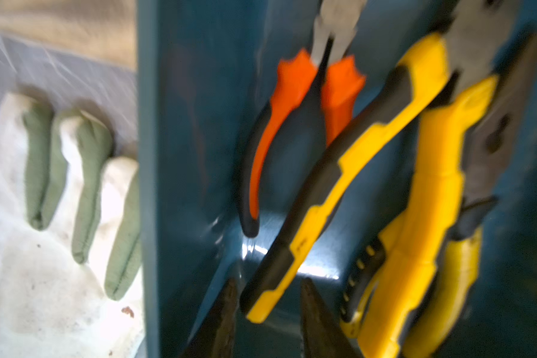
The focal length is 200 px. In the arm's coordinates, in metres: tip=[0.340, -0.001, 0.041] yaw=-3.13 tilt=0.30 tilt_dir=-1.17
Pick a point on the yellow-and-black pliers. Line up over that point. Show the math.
Yellow-and-black pliers: pixel (459, 49)
Going straight down, the gripper lands at: (265, 288)
Offset right in the image ≈ 0.068 m
Offset up in the image ≈ 0.094 m
Image right, in the arm's axes = (cos(yaw), sin(yaw)) = (cos(-3.13), sin(-3.13)) = (-1.000, -0.012)
Image up, in the arm's axes = (-sin(yaw), cos(yaw)) = (0.012, -1.000)
Move = offset right × image right + offset up × image up = 0.068 × (-1.000, -0.012) + 0.094 × (0.012, -1.000) = (-0.067, -0.095) m
New position = tip + move = (0.340, -0.001) + (-0.067, -0.095) = (0.273, -0.096) m
Distance to move = √((-0.067)² + (-0.095)²) = 0.116 m
Lined up before moving (within 0.02 m)? 0.116 ≥ 0.02, so no
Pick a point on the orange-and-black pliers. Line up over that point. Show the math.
Orange-and-black pliers: pixel (337, 19)
Going straight down, the gripper lands at: (265, 288)
Offset right in the image ≈ 0.028 m
Offset up in the image ≈ 0.111 m
Image right, in the arm's axes = (cos(yaw), sin(yaw)) = (cos(-3.13), sin(-3.13)) = (-1.000, -0.012)
Image up, in the arm's axes = (-sin(yaw), cos(yaw)) = (0.012, -1.000)
Move = offset right × image right + offset up × image up = 0.028 × (-1.000, -0.012) + 0.111 × (0.012, -1.000) = (-0.027, -0.111) m
New position = tip + move = (0.340, -0.001) + (-0.027, -0.111) = (0.313, -0.112) m
Distance to move = √((-0.027)² + (-0.111)²) = 0.114 m
Lined up before moving (within 0.02 m)? 0.114 ≥ 0.02, so no
